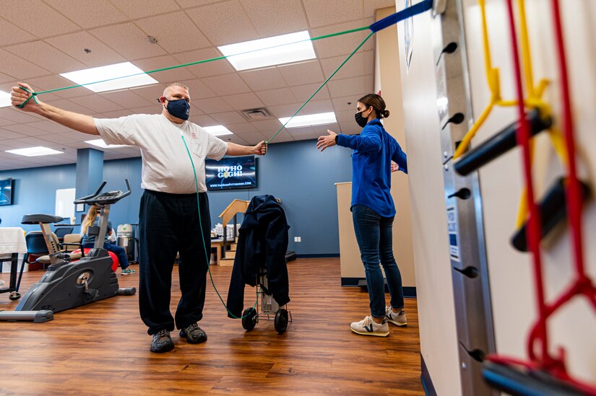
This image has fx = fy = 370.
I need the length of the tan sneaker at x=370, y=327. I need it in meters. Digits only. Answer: 0.26
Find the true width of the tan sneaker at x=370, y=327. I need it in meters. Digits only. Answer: 0.12
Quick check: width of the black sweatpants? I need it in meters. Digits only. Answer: 0.46
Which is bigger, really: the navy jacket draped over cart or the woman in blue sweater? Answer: woman in blue sweater
